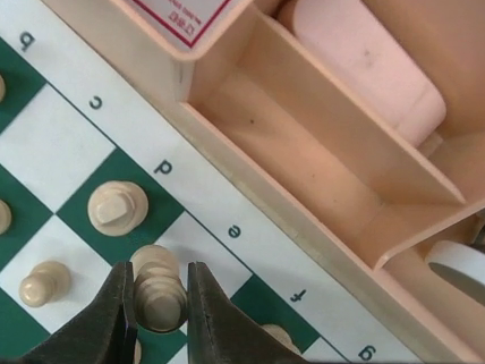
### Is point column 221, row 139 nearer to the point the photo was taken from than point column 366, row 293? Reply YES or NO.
YES

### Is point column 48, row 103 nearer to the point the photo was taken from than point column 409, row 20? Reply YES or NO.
NO

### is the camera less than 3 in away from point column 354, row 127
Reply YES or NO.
NO

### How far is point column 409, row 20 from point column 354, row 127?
I'd say 1.3 in.

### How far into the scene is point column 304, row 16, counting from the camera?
Roughly 5.9 in.

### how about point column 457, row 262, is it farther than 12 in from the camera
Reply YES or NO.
NO

